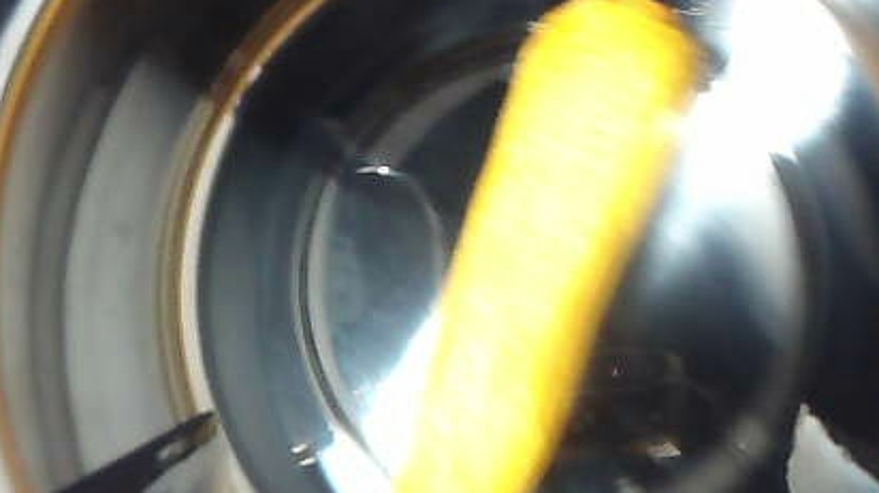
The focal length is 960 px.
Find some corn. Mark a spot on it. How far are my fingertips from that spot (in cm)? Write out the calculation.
Where the fingertips would meet: pixel (509, 436), depth ≈ 13.4 cm
Corn: pixel (609, 67), depth ≈ 20.6 cm
Forward = object depth − fingertip depth = 20.6 − 13.4 = 7.2 cm
Right of the fingertips ≈ 2.1 cm
Down from the fingertips ≈ -6.5 cm
Total distance = √(forward² + right² + down²) = √(7.2² + 2.1² + (-6.5)²) = 9.9 cm
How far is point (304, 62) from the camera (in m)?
0.255
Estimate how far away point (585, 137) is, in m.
0.205
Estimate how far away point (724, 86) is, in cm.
25.8
